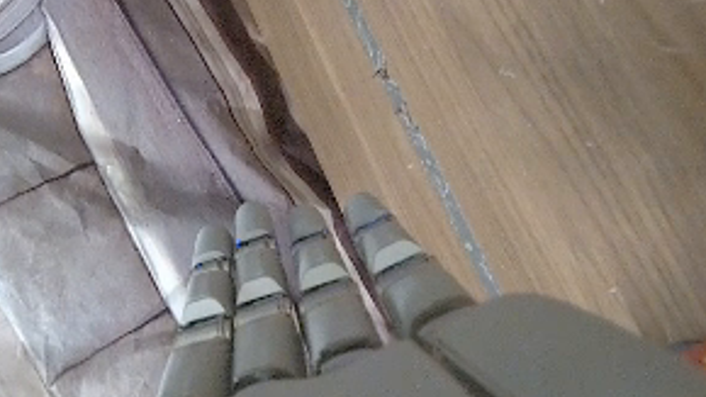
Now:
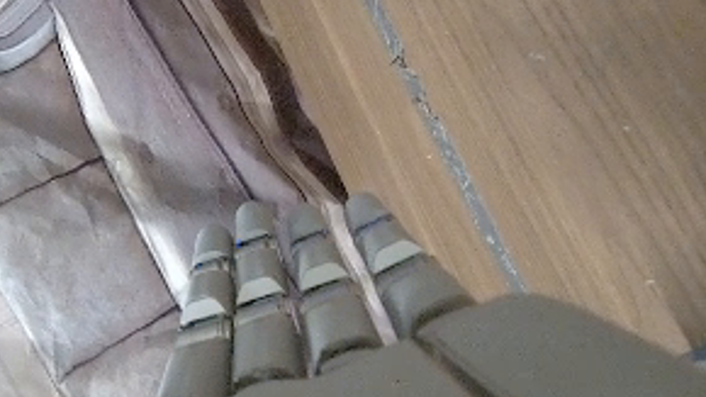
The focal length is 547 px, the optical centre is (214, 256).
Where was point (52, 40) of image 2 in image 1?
[44, 44]
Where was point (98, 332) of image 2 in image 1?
[89, 335]
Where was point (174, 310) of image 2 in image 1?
[164, 313]
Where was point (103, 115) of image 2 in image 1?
[94, 120]
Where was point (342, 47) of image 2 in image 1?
[328, 56]
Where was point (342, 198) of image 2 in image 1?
[330, 203]
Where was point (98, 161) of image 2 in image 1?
[89, 166]
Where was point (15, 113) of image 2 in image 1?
[7, 117]
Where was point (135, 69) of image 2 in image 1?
[126, 74]
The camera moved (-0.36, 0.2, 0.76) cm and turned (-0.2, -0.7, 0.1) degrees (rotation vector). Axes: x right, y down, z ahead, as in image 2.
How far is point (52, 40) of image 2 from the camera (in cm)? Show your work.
Match in image 1: (44, 44)
Lens distortion: small, but non-square pixels can throw off triangulation
Depth by eye ≈ 62.8 cm
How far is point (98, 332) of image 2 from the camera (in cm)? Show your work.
Match in image 1: (89, 335)
Lens distortion: small
Corrected for the turn = (89, 335) rotated by (0.2, 0.7, -0.1) degrees = (96, 333)
Shift in x = 96 - 98 = -2 px, too small to triangulate
Depth by eye ≈ 57.1 cm
